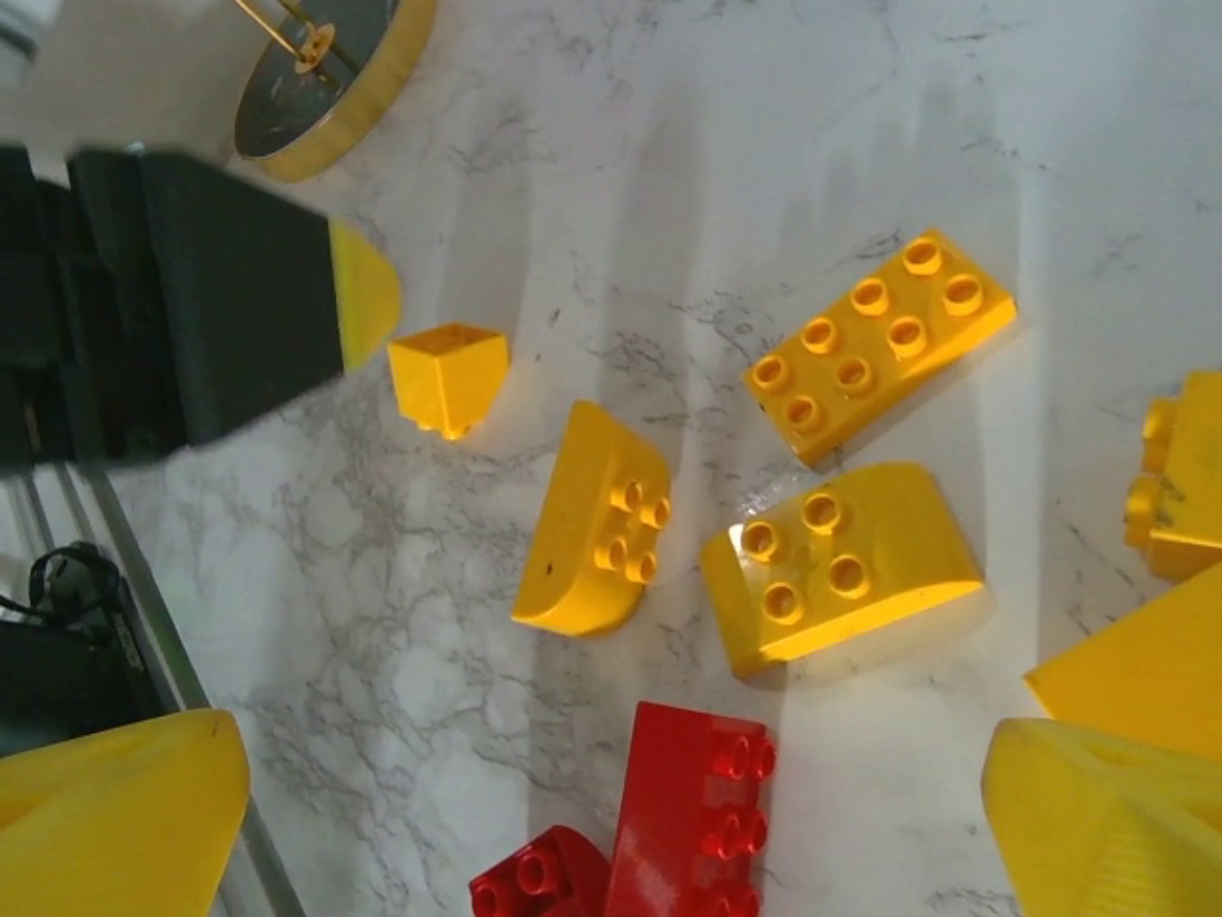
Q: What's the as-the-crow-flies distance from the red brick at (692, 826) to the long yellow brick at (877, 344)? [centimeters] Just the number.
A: 12.4
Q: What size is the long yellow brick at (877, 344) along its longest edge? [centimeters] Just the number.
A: 6.3
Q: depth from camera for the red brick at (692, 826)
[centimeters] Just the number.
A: 15.4
